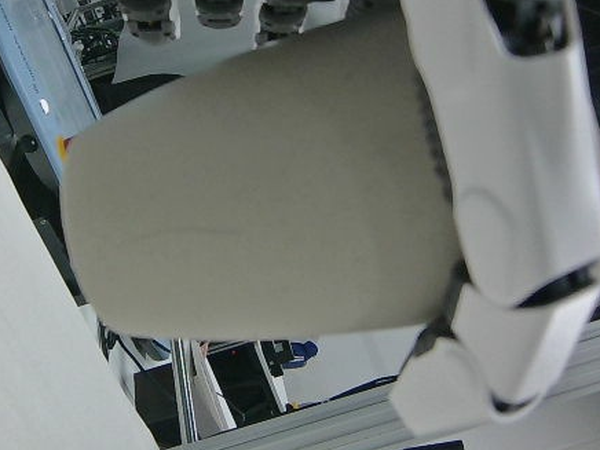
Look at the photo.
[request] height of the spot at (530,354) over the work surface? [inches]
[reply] 8.9 in
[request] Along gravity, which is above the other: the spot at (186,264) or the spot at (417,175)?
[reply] The spot at (417,175)
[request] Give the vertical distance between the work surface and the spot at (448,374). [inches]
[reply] 8.6 in
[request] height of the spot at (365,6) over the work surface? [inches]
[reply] 8.9 in
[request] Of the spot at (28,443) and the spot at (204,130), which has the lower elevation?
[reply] The spot at (28,443)
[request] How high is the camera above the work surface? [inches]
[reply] 8.0 in
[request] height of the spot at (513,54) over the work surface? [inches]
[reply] 9.1 in
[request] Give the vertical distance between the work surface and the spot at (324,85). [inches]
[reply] 8.4 in
